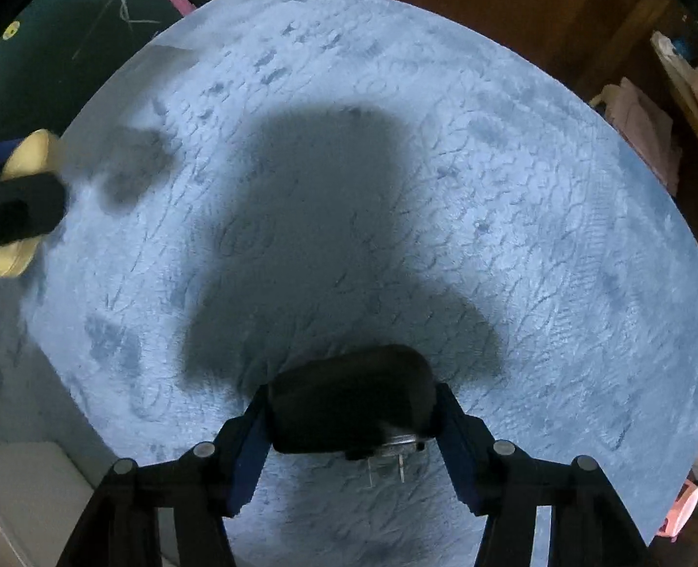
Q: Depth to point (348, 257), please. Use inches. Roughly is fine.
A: 5 in.
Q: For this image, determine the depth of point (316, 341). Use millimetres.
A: 112 mm.
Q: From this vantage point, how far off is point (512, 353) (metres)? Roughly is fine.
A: 0.11 m.
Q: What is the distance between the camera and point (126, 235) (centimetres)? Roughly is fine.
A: 12 cm.
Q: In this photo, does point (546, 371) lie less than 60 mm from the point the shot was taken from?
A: No.
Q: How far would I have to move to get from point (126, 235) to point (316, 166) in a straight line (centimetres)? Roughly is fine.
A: 10 cm.
